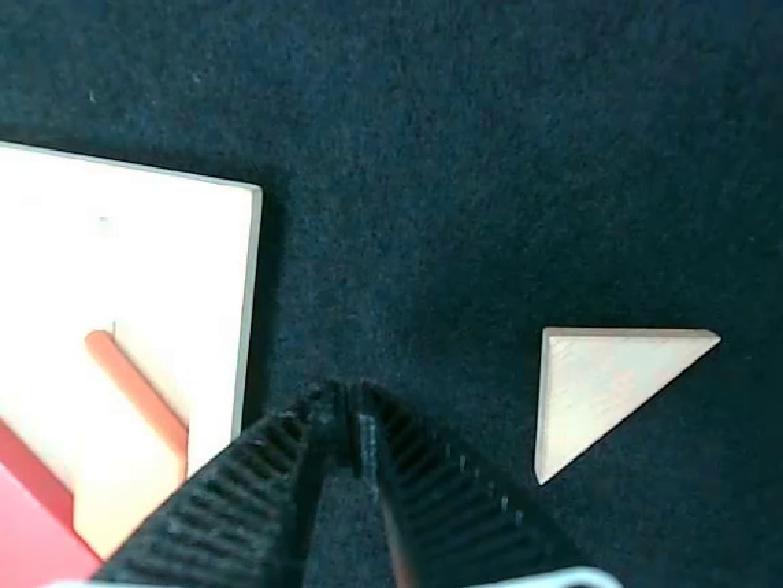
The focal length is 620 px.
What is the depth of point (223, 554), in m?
0.086
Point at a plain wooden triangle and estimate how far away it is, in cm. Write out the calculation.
Position in the image: (601, 389)
Opposite edges: (563, 327), (631, 413)
Apparent size = sqrt((631 - 563)^2 + (413 - 327)^2) = 110 px
Real size ≈ 2.3 cm
Distance from the camera = focal length * real size / apparent size = 620 * 2.3 / 110 = 13.0 cm
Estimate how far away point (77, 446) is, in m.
0.151
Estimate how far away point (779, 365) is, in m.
0.138
